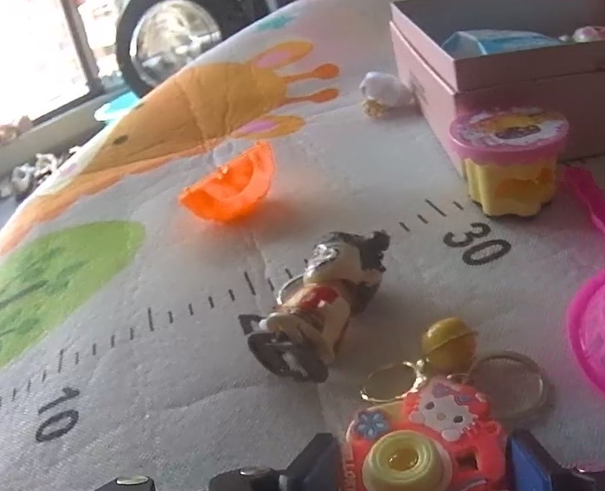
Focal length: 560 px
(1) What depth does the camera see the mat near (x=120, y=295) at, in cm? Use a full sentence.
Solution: The mat near (x=120, y=295) appears at a camera distance of 28.2 centimetres.
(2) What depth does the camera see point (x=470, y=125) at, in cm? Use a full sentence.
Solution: Point (x=470, y=125) appears at a camera distance of 24.5 centimetres.
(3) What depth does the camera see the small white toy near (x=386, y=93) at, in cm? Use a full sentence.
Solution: The small white toy near (x=386, y=93) appears at a camera distance of 37.9 centimetres.
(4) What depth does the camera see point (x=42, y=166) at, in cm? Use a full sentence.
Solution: Point (x=42, y=166) appears at a camera distance of 219.0 centimetres.
